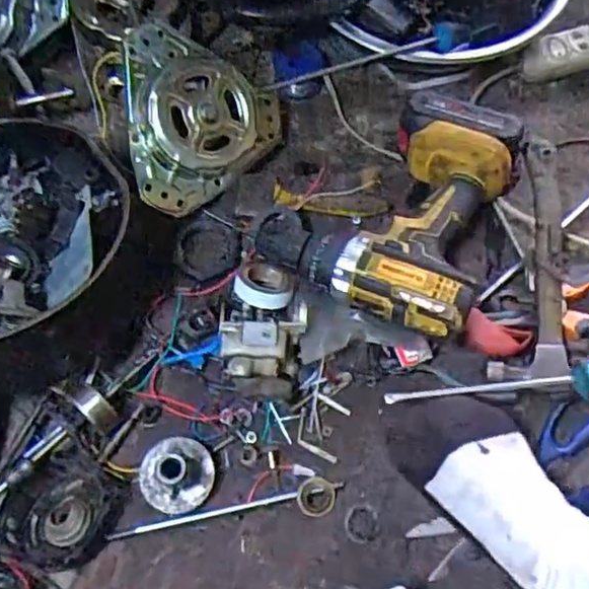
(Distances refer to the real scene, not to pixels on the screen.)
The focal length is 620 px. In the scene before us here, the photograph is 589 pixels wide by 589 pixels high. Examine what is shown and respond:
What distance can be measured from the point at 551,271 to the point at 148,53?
0.411 m

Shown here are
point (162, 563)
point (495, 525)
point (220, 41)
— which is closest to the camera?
point (495, 525)

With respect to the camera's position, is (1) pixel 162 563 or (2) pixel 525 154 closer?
(1) pixel 162 563

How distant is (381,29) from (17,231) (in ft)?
1.289

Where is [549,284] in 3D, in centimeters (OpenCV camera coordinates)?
(22.5, -0.9, 54.7)

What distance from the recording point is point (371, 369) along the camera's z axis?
1.778 feet

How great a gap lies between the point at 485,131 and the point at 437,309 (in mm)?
182

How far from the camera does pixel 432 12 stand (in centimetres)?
63.5

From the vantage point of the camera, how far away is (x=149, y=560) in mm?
482

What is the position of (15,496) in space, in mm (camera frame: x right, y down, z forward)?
(-224, 162, 497)

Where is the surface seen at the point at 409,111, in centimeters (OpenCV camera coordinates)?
(10.8, -17.4, 58.7)

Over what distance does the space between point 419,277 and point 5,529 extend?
0.385 meters

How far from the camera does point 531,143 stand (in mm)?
570

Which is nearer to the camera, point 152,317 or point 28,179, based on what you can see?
point 28,179

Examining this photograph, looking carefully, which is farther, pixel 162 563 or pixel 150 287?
pixel 150 287

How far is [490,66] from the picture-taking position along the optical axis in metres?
0.656

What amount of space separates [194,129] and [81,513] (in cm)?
34.0

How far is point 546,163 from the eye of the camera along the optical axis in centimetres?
57.2

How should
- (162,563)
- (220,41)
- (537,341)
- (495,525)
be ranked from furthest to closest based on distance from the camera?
(220,41), (537,341), (162,563), (495,525)

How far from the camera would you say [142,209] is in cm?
57.7

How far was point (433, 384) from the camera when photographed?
21.10 inches

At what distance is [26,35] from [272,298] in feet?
1.244

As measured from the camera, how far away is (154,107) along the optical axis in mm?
543
